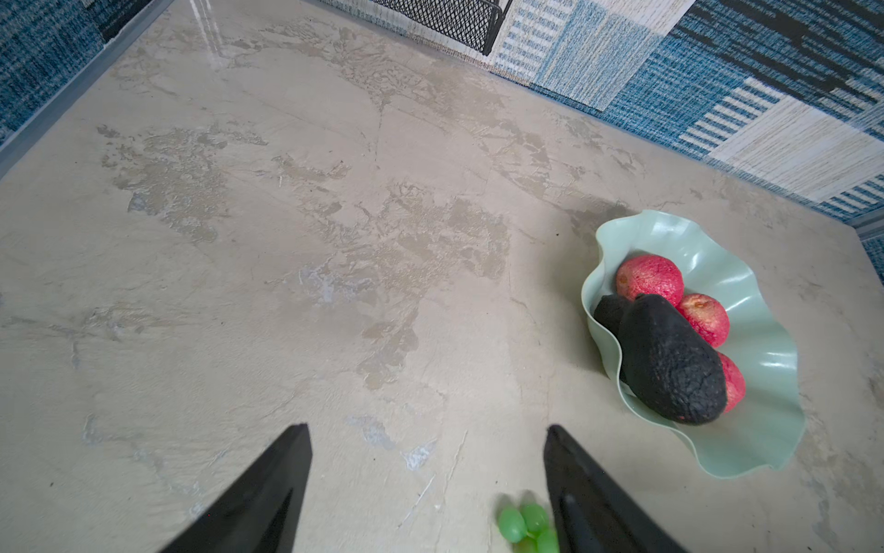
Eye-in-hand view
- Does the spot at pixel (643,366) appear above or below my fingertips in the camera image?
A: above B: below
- A: above
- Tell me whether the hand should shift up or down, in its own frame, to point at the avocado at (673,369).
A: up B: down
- B: down
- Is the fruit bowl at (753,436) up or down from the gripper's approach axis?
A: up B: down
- B: down
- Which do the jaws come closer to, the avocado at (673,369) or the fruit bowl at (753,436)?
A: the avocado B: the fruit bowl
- A: the avocado
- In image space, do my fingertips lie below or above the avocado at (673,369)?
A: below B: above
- A: below
